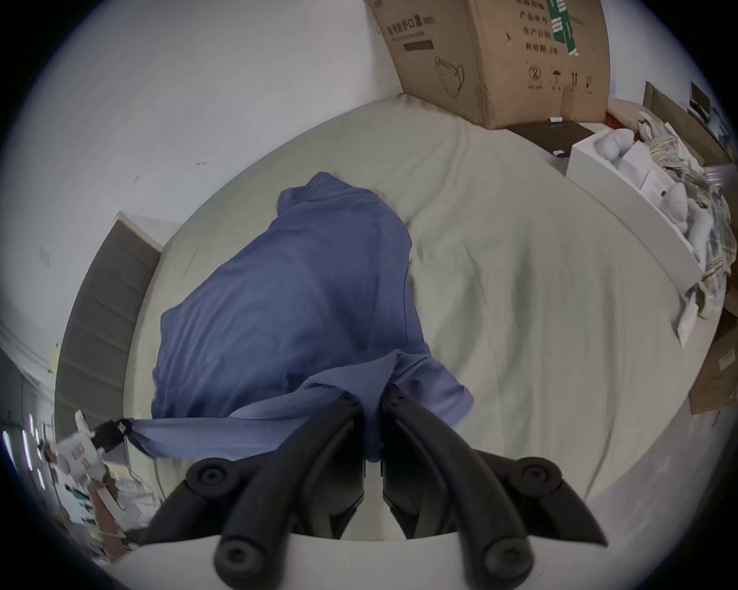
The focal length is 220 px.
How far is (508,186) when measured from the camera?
0.871ft

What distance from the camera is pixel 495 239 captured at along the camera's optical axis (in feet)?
0.774

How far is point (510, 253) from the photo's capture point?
222 mm

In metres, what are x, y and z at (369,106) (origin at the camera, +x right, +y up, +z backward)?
(0.002, 0.719, -0.654)

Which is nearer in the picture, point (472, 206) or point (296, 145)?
point (472, 206)

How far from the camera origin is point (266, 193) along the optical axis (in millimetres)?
523

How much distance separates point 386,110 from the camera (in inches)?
22.65

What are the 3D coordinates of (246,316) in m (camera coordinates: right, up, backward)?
(-0.195, -0.034, -0.321)

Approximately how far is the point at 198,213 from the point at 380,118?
0.876 metres

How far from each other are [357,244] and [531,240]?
0.753 feet

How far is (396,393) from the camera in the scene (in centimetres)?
9.5

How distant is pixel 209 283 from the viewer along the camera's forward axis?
0.417 m

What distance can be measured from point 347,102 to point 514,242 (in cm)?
91.0

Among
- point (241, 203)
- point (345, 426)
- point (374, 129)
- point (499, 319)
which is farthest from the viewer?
point (241, 203)

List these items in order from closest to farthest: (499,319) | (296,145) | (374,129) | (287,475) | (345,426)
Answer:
(287,475)
(345,426)
(499,319)
(374,129)
(296,145)

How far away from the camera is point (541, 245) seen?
0.689 ft

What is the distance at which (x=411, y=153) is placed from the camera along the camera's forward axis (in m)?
0.379

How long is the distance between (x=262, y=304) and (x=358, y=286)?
16.2 cm

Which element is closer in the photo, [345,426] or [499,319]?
[345,426]

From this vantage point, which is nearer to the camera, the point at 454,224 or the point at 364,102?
the point at 454,224

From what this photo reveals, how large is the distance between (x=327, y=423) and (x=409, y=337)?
0.150 m

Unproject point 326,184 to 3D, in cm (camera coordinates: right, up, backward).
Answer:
(-8.4, 21.8, -40.2)

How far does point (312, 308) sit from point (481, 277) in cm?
20.6
